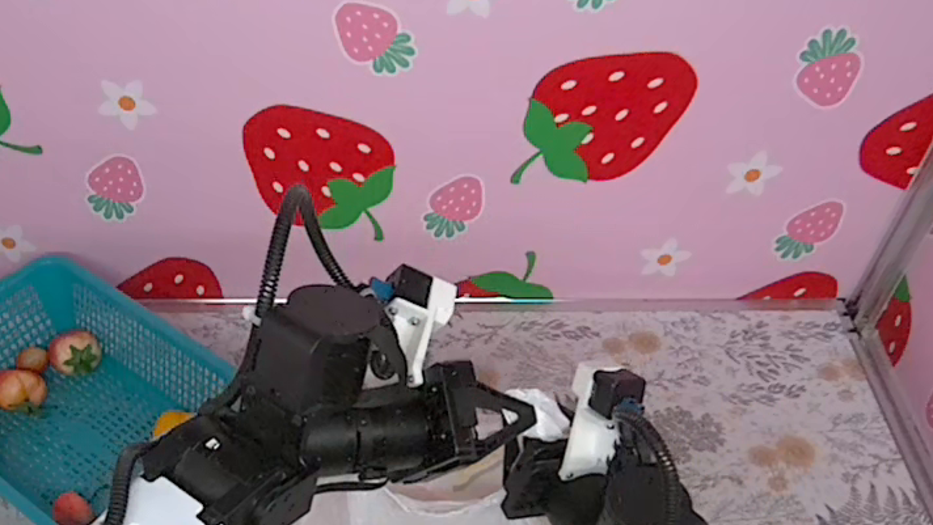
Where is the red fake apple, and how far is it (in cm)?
(16, 389), 108.9 cm
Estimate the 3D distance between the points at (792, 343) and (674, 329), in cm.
15.0
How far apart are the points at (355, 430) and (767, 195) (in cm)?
78.1
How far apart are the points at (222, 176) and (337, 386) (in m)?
0.634
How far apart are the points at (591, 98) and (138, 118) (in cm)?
50.7
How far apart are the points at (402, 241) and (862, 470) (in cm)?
60.2
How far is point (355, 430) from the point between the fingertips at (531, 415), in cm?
15.8
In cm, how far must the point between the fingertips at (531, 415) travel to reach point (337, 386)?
19.0
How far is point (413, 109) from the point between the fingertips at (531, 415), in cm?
49.6
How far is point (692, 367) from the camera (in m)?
1.187
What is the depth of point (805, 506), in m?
1.049
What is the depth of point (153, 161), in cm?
111.0
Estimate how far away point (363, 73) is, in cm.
103.0
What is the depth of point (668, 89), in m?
1.053
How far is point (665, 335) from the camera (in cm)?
121.5
